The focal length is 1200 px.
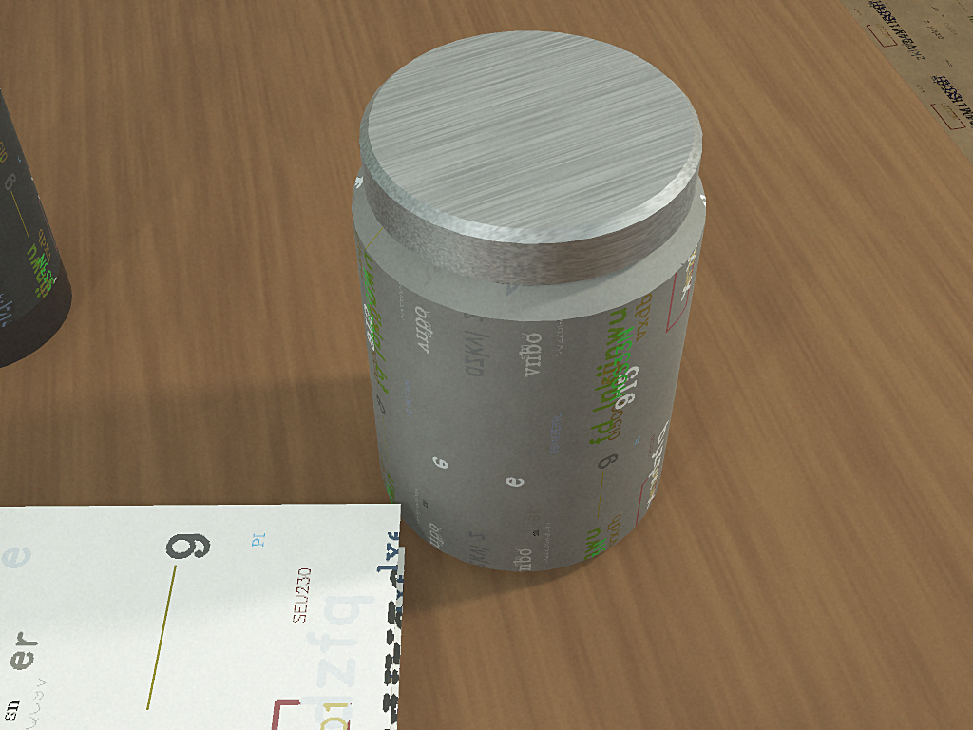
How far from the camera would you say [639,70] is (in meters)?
0.263

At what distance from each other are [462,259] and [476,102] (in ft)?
0.134

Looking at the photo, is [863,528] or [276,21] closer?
[863,528]

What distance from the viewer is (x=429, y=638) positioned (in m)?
0.302

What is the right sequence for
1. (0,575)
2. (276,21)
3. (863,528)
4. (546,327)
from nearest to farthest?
(546,327)
(0,575)
(863,528)
(276,21)

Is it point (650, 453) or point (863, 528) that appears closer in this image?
point (650, 453)

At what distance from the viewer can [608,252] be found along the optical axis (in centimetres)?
23.5

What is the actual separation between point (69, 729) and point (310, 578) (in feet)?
0.205

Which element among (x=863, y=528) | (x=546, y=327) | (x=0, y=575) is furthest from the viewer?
(x=863, y=528)

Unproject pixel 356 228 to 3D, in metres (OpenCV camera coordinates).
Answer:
(-0.028, -0.029, 0.258)

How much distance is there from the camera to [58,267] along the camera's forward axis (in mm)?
371

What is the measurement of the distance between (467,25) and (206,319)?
0.611 feet

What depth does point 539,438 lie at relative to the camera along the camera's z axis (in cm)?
26.8

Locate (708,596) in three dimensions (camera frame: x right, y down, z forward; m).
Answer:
(0.057, 0.060, 0.310)

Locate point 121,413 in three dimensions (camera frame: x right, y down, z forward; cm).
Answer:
(-10.7, 1.4, 35.2)

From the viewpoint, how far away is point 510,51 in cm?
26.8

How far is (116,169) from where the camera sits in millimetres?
428

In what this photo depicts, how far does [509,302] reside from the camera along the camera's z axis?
240 millimetres

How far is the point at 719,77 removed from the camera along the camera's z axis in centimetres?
46.5

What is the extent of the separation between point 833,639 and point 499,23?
294 millimetres

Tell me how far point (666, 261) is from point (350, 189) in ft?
0.643

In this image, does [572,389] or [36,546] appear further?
[36,546]

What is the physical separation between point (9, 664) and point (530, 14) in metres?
0.332
